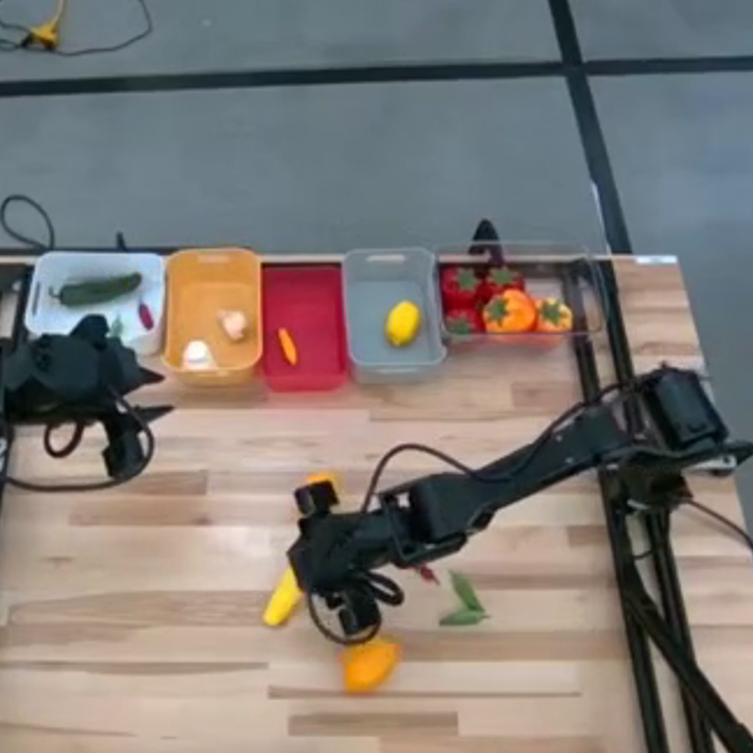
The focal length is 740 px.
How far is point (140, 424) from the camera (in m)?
0.817
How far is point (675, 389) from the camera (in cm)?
68.0
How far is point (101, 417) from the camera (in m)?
0.814
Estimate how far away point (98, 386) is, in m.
0.774
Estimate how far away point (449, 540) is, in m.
0.751
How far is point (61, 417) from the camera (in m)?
0.778
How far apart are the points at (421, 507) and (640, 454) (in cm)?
21.5
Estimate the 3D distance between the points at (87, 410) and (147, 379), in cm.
11.0
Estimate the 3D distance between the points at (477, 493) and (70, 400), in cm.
42.7
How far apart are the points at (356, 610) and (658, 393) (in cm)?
40.4
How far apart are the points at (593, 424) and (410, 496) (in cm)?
20.1
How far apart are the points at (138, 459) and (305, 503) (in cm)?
21.3
